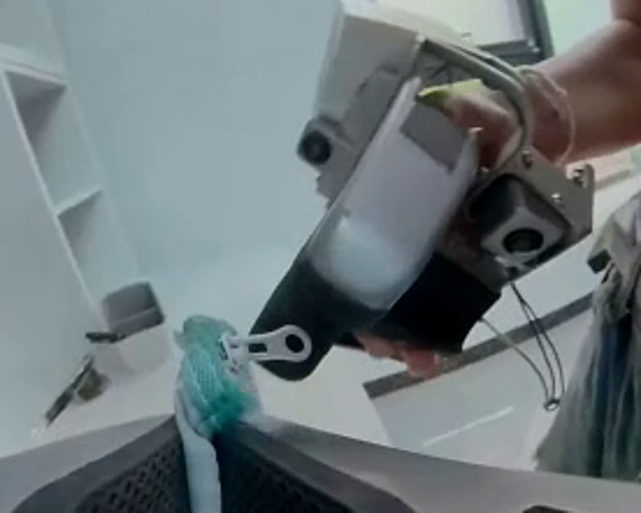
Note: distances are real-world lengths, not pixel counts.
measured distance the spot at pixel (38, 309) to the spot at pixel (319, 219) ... 29.2 inches
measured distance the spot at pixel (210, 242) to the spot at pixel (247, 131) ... 11.9 inches
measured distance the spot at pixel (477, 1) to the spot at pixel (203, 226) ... 56.0 inches
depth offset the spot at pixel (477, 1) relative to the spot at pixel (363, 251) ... 47.0 inches
